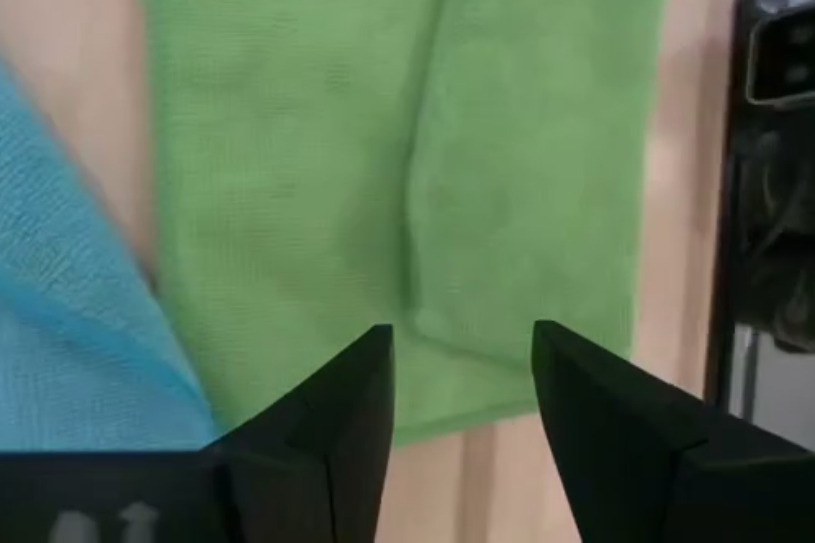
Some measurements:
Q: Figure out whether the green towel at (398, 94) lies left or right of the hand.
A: Left.
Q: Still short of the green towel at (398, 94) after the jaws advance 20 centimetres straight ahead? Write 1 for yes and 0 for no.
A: 0
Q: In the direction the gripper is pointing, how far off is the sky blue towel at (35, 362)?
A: 1.9 centimetres.
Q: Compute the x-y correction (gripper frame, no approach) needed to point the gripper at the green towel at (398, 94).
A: Left: 1.5 centimetres; up: 4.5 centimetres.
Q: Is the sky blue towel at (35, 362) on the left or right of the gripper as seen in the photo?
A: Left.
